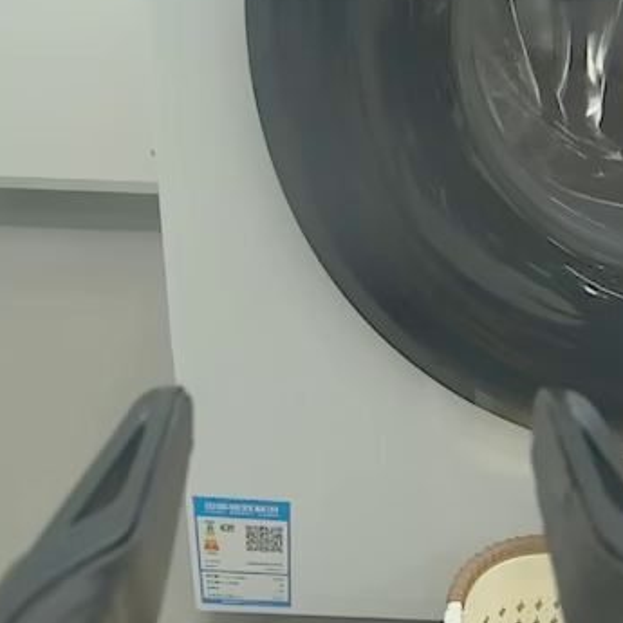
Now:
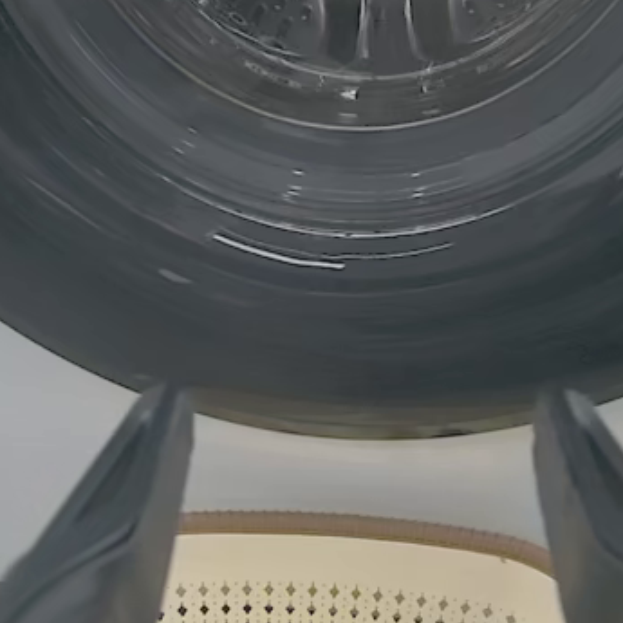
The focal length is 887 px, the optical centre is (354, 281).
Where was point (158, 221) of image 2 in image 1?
[564, 288]
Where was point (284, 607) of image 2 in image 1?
hidden
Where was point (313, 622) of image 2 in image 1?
out of view
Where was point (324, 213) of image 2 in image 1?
out of view
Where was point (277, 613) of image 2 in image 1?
out of view
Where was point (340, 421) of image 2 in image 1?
out of view
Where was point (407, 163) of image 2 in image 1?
out of view
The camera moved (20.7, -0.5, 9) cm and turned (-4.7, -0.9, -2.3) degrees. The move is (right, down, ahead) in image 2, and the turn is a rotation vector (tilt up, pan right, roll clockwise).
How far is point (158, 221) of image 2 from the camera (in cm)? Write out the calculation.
In image 1: (564, 288)
Lens distortion: small
Corrected for the turn = (564, 288) rotated by (4.7, 0.9, 2.3) degrees = (580, 224)
Parallax in x = 580 - 158 = 422 px
Pixels from centre = 580 - 354 = 226 px
Depth = (focal length * move right - pixels from centre * move ahead) / parallax = (887 * 20.7 - 226 * 9) / 422 = (18360.9 - 2034) / 422 = 16326.9 / 422 = 38.7 cm
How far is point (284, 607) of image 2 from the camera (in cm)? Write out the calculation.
In image 1: hidden, so can't triangulate
Depth ~ 49.9 cm
